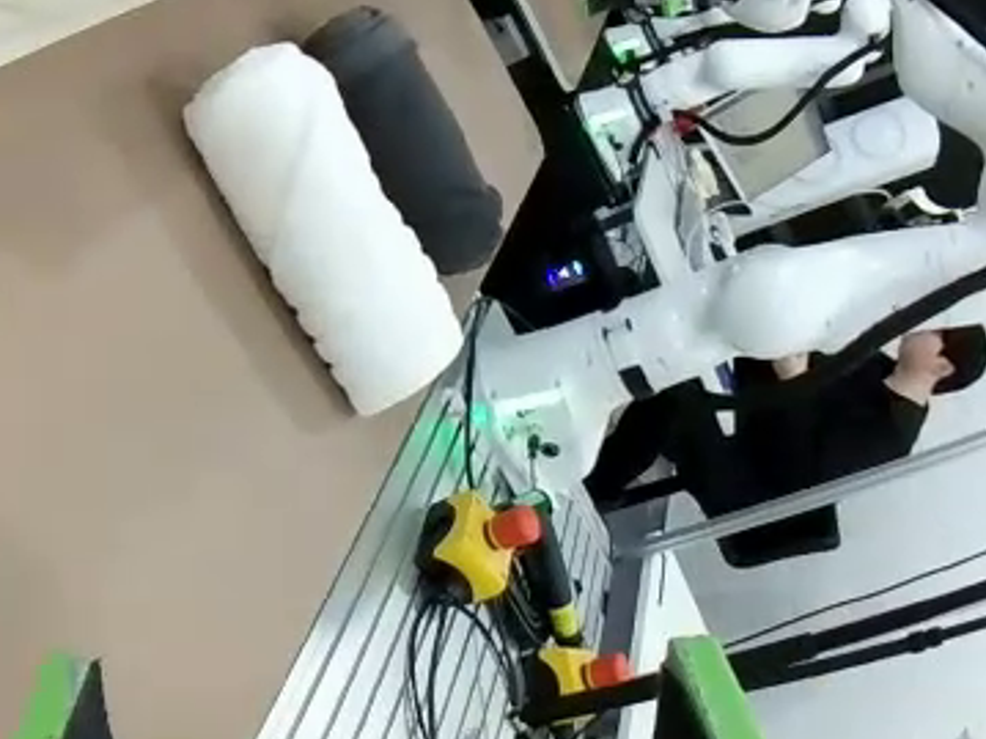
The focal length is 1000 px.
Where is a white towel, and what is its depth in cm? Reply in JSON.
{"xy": [270, 124], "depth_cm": 51.3}
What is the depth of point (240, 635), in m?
0.451
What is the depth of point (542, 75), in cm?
193.5
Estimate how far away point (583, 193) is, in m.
2.043
